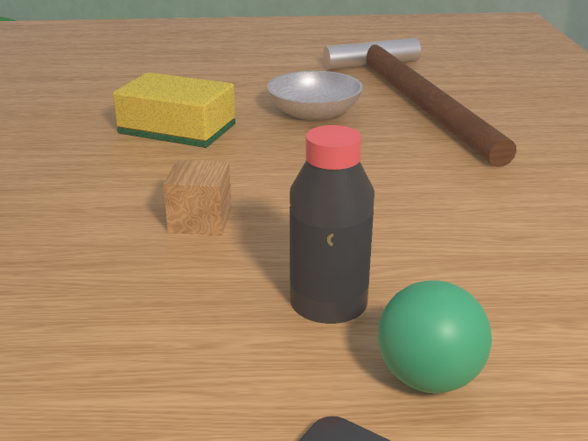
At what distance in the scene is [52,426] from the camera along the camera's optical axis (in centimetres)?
35.7

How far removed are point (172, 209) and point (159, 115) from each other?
168mm

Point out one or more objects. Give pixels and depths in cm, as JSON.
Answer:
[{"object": "sponge", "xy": [175, 108], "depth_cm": 63.9}, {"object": "ball", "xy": [434, 336], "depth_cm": 34.7}, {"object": "cube", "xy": [198, 197], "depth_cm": 50.2}, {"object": "bottle", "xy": [331, 228], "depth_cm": 39.7}]

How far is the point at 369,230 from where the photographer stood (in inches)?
16.23

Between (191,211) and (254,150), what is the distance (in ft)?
0.490

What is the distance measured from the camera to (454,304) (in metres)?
0.354

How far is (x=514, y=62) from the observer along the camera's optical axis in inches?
33.71

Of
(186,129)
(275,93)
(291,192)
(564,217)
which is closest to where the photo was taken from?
(291,192)

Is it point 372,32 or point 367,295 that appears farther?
point 372,32

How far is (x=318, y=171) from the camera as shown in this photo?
392 mm

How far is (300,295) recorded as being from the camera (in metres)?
0.428

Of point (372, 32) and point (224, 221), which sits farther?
point (372, 32)

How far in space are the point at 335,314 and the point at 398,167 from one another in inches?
8.68

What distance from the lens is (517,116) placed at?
71.0 centimetres

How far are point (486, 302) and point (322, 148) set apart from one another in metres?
0.149

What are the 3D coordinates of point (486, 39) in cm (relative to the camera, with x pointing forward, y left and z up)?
(93.8, -24.6, 23.0)

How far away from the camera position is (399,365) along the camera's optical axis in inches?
14.11

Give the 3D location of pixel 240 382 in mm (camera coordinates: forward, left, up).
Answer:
(385, 28, -86)
